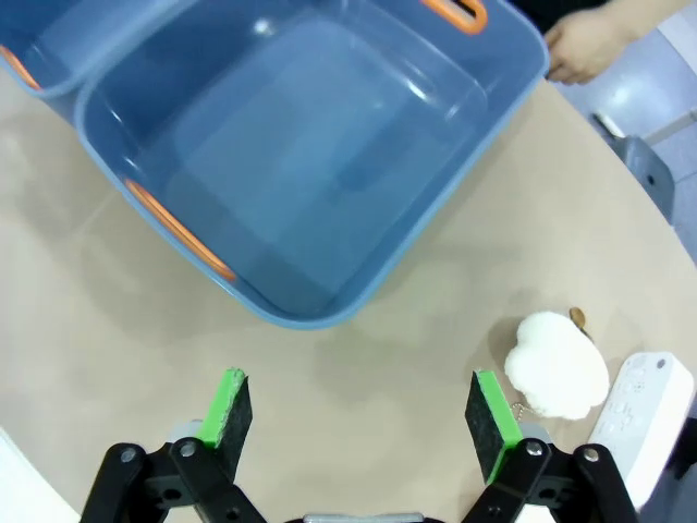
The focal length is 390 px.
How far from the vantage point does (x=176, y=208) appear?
10.59 inches

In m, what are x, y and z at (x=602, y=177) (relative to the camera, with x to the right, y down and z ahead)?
(0.261, -0.095, 0.339)

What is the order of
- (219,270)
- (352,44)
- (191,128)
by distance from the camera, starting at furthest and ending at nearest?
(352,44) → (191,128) → (219,270)

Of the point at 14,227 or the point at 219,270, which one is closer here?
the point at 219,270

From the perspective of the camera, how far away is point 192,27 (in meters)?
0.216

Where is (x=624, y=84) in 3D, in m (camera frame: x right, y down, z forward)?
(1.202, -0.806, 1.284)

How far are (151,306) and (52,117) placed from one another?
0.679 ft

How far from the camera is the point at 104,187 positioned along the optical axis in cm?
26.7

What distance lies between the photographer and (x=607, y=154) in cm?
34.7

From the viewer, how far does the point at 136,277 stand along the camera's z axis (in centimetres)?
26.3

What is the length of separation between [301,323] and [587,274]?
0.279m

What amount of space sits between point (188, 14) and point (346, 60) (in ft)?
0.476

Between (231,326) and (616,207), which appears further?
(616,207)

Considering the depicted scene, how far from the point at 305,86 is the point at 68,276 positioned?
0.244 metres

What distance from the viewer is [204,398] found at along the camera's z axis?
0.259 meters

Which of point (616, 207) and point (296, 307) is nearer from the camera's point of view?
point (296, 307)

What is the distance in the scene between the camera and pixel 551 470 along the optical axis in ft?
0.281

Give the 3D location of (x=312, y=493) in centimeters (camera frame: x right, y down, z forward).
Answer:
(-2.8, 16.6, 26.0)

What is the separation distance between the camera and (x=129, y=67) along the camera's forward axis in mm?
195

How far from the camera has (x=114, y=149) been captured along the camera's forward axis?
225 millimetres

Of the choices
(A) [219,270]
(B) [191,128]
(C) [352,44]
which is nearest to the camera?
(A) [219,270]

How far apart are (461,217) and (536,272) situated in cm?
8.2

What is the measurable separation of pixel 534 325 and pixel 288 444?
0.671ft
